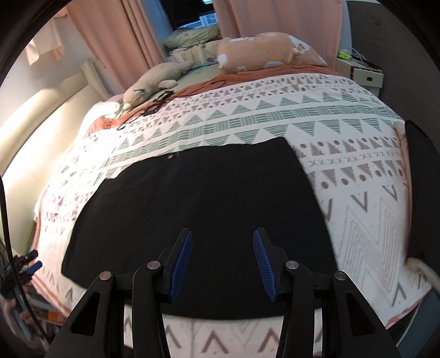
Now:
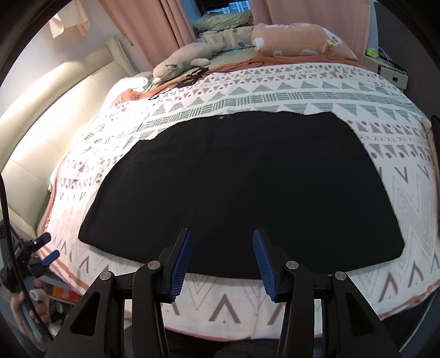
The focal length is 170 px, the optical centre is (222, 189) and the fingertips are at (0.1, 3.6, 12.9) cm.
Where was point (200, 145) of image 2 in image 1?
[149, 190]
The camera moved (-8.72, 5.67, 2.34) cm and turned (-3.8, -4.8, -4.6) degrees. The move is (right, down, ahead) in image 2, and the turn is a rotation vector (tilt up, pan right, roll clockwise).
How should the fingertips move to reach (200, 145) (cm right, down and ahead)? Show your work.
In image 1: (149, 190)
Lens distortion: too large to triangulate
Estimated depth ~ 35.0 cm
Right of the camera ~ -4.7 cm
Down from the camera ~ -9.3 cm
From the fingertips = (right, down, depth) - fingertips = (-4.7, -9.3, 35.0) - (0.1, 3.6, 12.9) = (-4.8, -12.9, 22.1) cm
Would closing now pinch that exact spot? no
